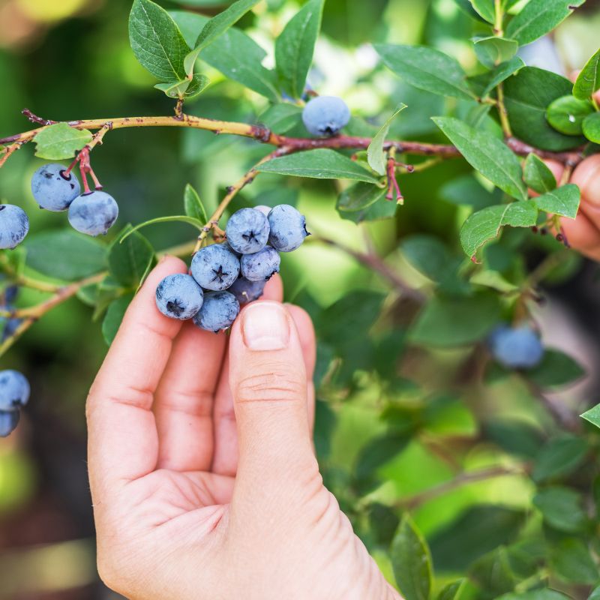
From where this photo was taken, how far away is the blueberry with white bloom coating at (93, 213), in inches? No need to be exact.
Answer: 12 inches.
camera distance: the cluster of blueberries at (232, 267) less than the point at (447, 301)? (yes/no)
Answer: Yes.
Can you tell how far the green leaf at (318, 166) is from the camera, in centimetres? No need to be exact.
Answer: 32 centimetres.
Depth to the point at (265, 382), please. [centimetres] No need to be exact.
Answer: 32 centimetres.
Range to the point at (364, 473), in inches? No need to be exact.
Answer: 18 inches.
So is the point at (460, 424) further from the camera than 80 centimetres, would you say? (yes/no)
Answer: No.
